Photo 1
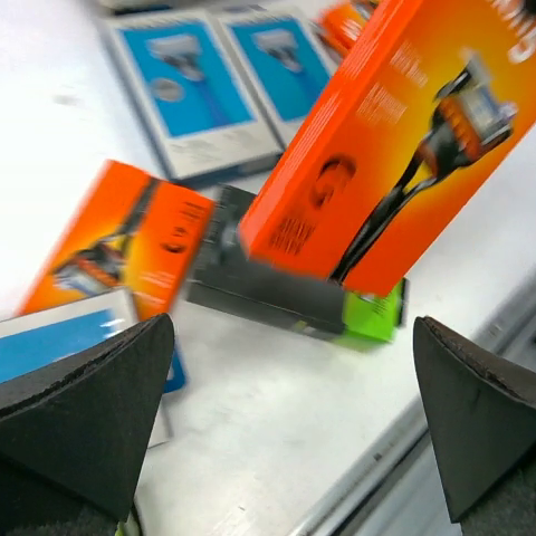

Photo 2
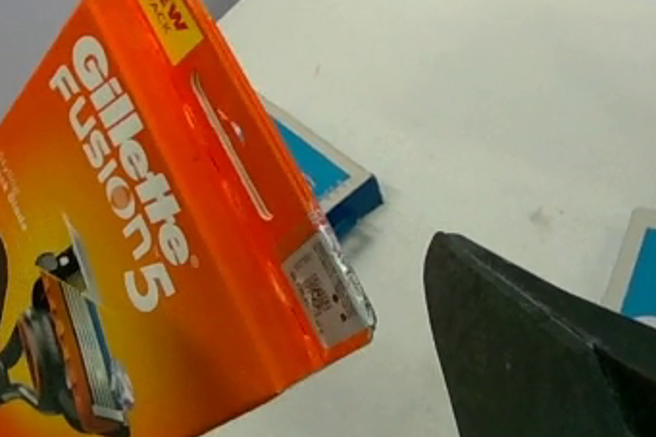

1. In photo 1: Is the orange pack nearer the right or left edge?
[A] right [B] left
[A] right
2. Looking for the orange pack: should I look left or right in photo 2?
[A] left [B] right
[A] left
